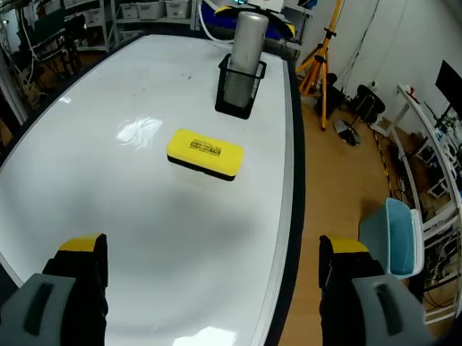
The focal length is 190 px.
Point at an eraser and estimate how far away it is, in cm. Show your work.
Pixel: (203, 154)
Edge pixels: (168, 143), (240, 165)
Size in the image = sqrt((240 - 168)^2 + (165 - 143)^2) = 75 px
Physical size ≈ 11.1 cm
Distance from the camera = focal length * physical size / size in the image = 190 * 11.1 / 75 = 28.1 cm
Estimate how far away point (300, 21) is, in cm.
159.8
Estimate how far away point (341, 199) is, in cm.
116.5
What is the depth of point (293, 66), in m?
0.581
